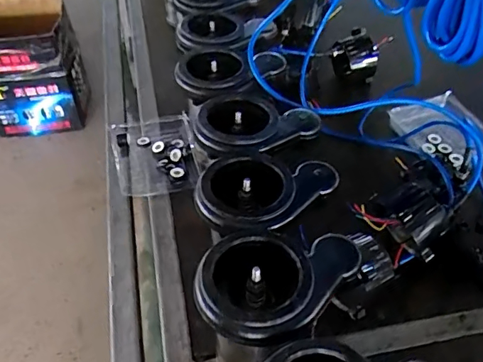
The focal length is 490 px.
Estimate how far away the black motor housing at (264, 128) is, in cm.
66.4
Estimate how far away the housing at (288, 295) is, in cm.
50.5
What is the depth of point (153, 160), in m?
0.860
